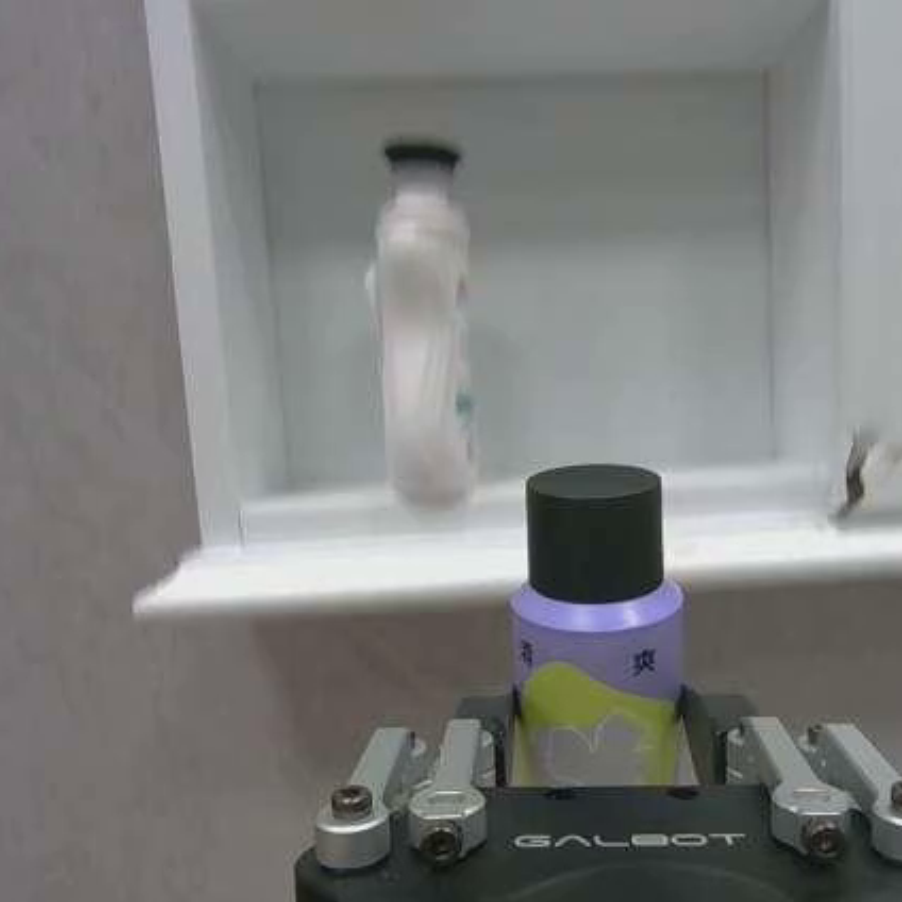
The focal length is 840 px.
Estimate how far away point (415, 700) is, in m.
0.470
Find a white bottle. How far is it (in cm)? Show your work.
Location: (422, 324)
Edges: (419, 139), (422, 507)
Size in the image = sqrt((422 - 419)**2 + (507 - 139)**2) = 368 px
Actual size ~ 15.1 cm
Depth = focal length * actual size / size in the image = 840 * 15.1 / 368 = 34.5 cm
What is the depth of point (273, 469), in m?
0.418
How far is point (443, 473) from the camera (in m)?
0.360
